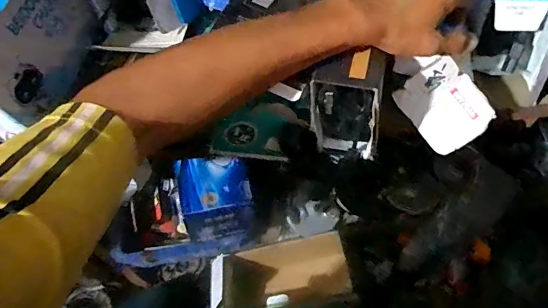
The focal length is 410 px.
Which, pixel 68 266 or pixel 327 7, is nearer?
pixel 68 266

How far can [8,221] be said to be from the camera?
0.25 m

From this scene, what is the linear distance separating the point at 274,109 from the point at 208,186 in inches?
9.05

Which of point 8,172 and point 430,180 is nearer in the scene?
point 8,172

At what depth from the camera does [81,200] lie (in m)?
0.29

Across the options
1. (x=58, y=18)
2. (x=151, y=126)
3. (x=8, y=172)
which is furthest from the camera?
(x=58, y=18)

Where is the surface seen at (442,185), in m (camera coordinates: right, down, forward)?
(0.335, 0.062, 0.824)

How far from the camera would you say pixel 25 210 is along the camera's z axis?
25.5 cm

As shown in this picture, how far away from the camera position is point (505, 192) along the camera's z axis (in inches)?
37.90

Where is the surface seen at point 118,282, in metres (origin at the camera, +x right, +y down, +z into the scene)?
(-0.333, 0.276, 0.888)

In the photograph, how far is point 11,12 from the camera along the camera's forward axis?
0.45 metres

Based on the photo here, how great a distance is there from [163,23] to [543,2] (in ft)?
1.49

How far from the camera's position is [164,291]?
3.011 feet

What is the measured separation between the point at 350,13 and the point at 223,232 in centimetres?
45.2

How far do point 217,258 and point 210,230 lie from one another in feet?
0.46

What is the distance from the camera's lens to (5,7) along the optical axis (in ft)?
1.48

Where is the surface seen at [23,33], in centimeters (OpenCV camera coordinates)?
(-28.1, -13.5, 46.4)

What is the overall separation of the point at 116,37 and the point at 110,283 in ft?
1.79

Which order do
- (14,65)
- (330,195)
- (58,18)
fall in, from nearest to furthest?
(14,65) → (58,18) → (330,195)

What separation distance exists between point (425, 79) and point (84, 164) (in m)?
0.38

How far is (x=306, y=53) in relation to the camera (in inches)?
14.79

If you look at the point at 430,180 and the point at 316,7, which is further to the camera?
the point at 430,180

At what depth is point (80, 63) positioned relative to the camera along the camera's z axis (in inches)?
20.64
